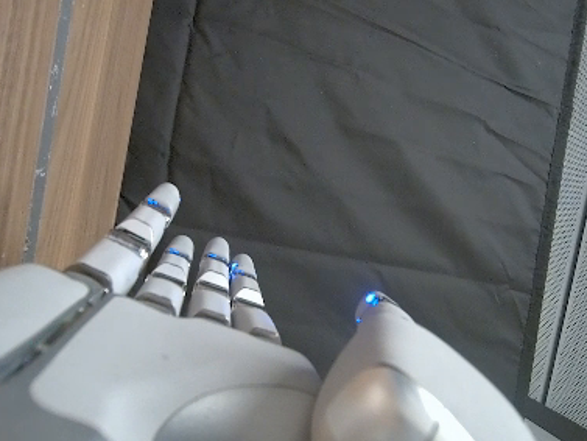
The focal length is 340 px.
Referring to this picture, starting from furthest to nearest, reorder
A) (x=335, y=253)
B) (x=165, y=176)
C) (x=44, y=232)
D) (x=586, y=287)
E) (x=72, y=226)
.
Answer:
(x=586, y=287), (x=335, y=253), (x=165, y=176), (x=72, y=226), (x=44, y=232)

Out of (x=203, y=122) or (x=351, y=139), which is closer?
(x=203, y=122)

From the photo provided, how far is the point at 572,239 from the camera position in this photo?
1359mm

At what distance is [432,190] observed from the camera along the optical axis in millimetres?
655

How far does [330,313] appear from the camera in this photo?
58.8cm

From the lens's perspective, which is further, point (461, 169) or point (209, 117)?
point (461, 169)

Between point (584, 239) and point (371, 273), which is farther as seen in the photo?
point (584, 239)

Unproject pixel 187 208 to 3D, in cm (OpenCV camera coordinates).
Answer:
(-16.1, -1.7, 51.3)

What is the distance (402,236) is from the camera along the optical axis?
63.4cm

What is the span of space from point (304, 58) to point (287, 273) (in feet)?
1.066

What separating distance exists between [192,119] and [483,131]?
54.7 cm

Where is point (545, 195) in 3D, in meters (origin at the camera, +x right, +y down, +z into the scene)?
(0.520, -0.046, 0.749)

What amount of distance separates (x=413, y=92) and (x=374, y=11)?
5.68 inches

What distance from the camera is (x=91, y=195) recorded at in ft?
1.123

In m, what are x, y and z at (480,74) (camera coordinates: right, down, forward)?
(0.354, -0.257, 0.691)

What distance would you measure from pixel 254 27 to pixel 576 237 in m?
1.414

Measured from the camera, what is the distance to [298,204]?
0.569m

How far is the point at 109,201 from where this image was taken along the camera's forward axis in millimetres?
422

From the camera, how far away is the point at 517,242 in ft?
2.376

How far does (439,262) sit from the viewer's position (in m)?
0.661

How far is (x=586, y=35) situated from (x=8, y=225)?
41.02 inches

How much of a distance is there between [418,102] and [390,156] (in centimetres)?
10.9

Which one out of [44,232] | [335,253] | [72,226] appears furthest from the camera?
[335,253]
